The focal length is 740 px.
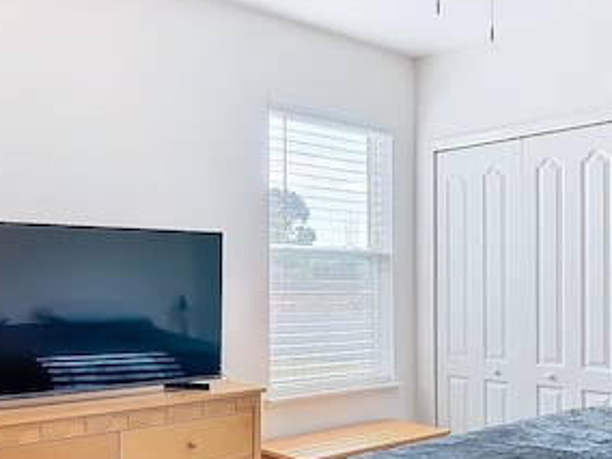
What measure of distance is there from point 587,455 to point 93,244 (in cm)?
207

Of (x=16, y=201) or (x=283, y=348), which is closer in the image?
(x=16, y=201)

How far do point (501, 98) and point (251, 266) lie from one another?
5.88ft

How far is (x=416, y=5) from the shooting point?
155 inches

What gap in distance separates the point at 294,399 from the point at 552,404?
1447 millimetres

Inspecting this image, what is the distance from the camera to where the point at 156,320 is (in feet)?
10.7

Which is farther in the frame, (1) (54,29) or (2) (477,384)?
(2) (477,384)

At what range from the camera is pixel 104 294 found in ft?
10.2

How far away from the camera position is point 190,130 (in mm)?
3802

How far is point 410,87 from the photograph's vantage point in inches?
193

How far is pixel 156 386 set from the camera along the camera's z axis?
3.29 metres

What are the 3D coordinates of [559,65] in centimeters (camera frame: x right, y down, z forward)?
(141, -90, 413)

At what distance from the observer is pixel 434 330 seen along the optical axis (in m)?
4.69

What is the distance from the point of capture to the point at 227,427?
128 inches

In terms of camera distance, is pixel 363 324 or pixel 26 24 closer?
pixel 26 24

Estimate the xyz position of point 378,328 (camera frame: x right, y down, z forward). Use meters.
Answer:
(0.46, 0.64, 4.65)

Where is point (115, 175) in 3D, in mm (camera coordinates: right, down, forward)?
(-875, -238, 3524)

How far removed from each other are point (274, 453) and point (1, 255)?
64.0 inches

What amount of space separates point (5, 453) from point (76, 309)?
62 cm

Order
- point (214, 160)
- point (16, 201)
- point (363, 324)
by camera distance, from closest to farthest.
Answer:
point (16, 201) < point (214, 160) < point (363, 324)

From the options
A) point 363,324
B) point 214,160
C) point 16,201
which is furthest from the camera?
point 363,324

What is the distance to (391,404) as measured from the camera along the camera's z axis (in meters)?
4.64

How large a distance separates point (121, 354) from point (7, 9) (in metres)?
1.51
